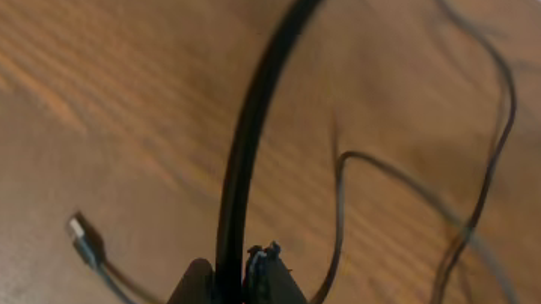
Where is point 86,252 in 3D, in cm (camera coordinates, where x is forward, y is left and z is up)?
(32.3, 12.3, -6.7)

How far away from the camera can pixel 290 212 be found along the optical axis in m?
0.380

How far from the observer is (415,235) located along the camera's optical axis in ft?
1.367

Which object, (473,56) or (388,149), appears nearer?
(388,149)

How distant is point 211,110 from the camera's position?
14.50 inches

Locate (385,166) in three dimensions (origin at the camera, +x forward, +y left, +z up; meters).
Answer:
(0.416, -0.094, -0.011)

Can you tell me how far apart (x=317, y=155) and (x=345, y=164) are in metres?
0.026

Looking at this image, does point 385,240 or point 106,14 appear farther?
point 385,240

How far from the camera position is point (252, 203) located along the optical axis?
370 mm

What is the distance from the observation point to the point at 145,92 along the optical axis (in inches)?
13.87

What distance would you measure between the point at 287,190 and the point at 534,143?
256mm

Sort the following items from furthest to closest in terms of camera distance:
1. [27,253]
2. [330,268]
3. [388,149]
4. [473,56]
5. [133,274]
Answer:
1. [473,56]
2. [388,149]
3. [330,268]
4. [133,274]
5. [27,253]

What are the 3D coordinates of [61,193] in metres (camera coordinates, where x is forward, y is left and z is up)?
(0.323, 0.142, -0.028)

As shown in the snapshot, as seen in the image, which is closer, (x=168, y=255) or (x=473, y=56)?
(x=168, y=255)

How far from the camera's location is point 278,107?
15.28 inches

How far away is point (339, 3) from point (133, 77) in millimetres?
191

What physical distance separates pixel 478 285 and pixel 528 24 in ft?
0.858

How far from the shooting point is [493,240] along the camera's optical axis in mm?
444

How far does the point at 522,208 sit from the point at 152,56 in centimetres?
35.1

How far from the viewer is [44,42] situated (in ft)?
1.085

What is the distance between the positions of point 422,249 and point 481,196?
78mm

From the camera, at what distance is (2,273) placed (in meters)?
0.305

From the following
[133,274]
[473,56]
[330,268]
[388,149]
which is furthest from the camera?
[473,56]
